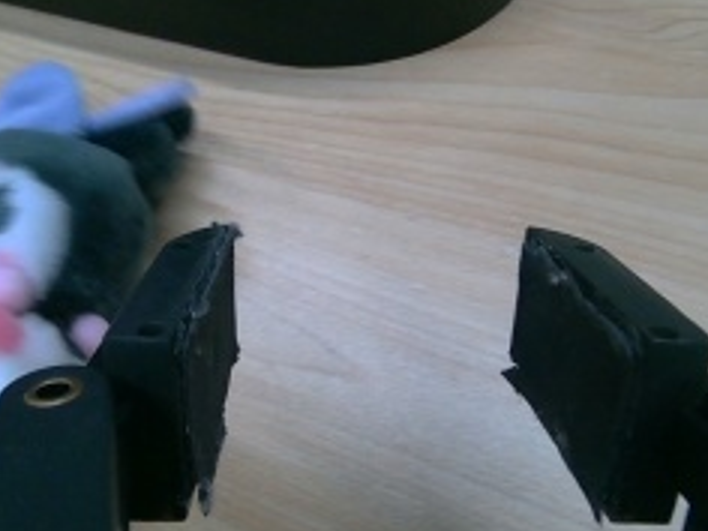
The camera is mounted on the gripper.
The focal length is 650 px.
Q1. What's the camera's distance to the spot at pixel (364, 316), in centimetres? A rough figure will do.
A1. Approx. 16 cm.

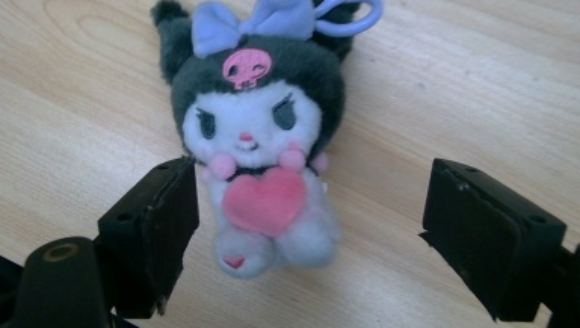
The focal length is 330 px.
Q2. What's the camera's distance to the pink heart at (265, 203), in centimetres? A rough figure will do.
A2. Approx. 12 cm.

